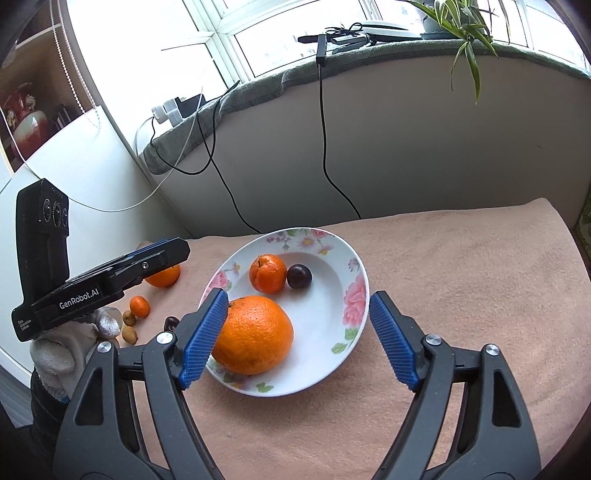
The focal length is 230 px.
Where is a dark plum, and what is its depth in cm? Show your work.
Pixel: (299, 276)
Edge pixels: (286, 276), (312, 276)
Size in pixels = 312 − 286 = 26 px
True size ≈ 2.6 cm
Distance from the camera = focal length × true size ÷ size in pixels = 230 × 2.6 ÷ 26 = 23.0 cm
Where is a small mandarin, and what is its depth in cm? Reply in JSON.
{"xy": [139, 307], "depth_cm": 28.7}
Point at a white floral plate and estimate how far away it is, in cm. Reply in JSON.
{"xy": [355, 295], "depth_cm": 17.6}
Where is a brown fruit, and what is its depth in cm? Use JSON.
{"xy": [129, 334], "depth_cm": 25.9}
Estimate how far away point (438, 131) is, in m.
0.281
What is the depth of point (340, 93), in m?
0.286
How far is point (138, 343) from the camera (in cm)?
26.0
